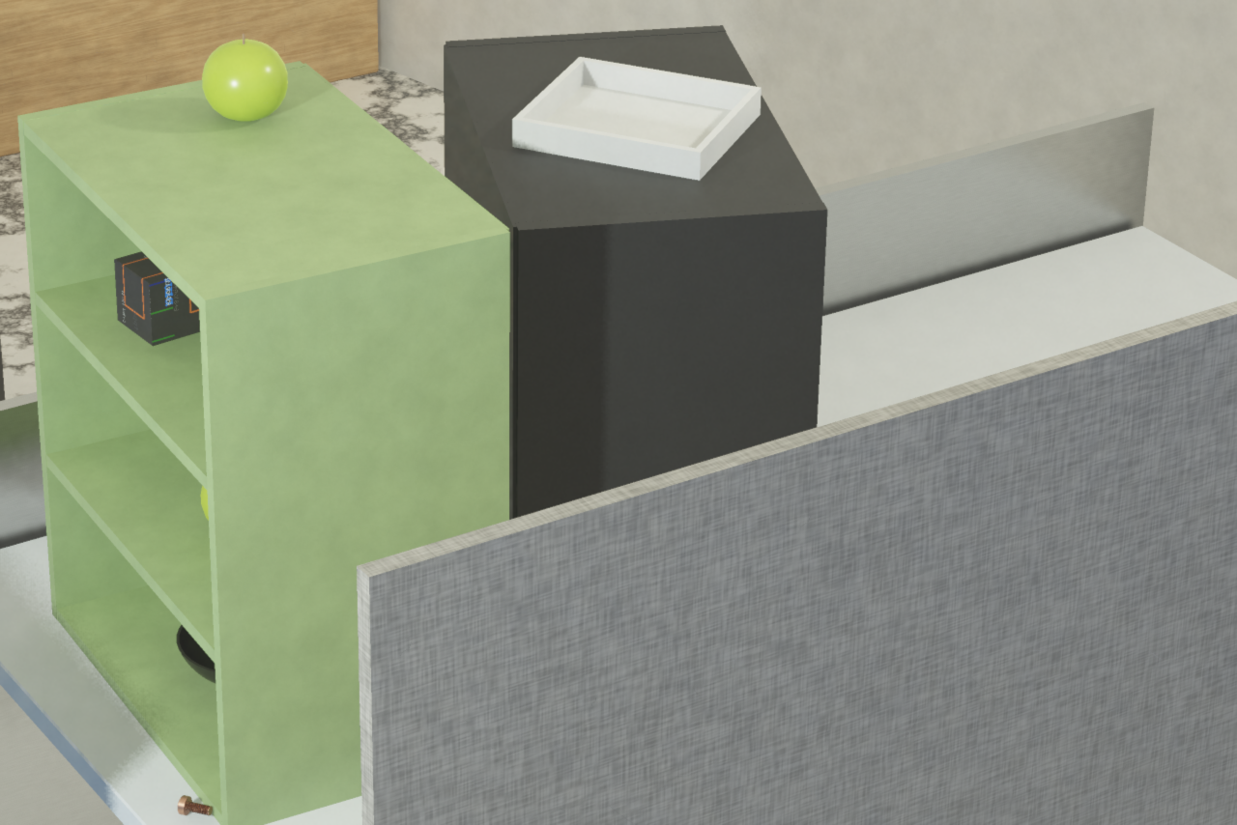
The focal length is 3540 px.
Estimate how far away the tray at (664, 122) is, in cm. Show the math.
True size ≈ 21.2 cm
Opposite edges: (533, 100), (740, 135)
Size in pixels = √((740 − 533)² + (135 − 100)²) = 210 px
Distance from the camera = focal length × true size ÷ size in pixels = 3540 × 21.2 ÷ 210 = 357.4 cm
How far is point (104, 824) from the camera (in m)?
4.100
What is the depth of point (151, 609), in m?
3.716
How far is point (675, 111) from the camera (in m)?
3.615
